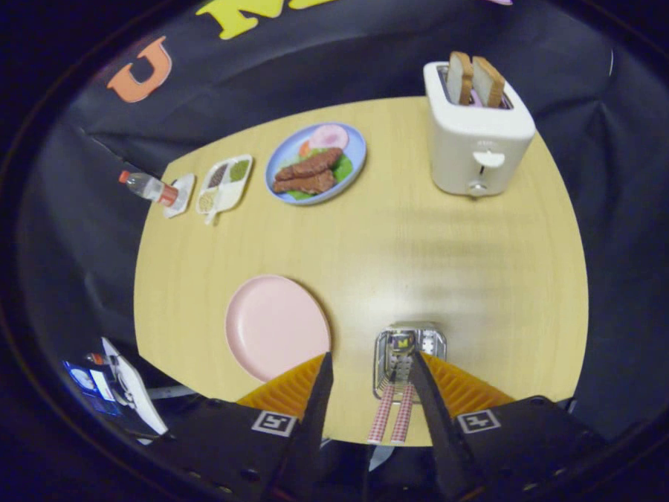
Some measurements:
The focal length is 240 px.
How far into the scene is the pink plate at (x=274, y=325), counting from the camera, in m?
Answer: 0.375m.
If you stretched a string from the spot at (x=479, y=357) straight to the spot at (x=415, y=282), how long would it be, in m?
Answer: 0.166m.
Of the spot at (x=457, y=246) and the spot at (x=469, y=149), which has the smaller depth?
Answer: The spot at (x=469, y=149).
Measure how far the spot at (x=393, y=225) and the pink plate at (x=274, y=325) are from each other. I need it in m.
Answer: 0.270m.
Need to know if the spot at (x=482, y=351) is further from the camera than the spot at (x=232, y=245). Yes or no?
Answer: No.
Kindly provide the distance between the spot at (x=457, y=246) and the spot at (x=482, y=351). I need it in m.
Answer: 0.188m.
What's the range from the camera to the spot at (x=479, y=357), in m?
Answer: 0.264m.
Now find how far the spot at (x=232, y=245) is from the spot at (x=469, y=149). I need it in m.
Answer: 0.449m.
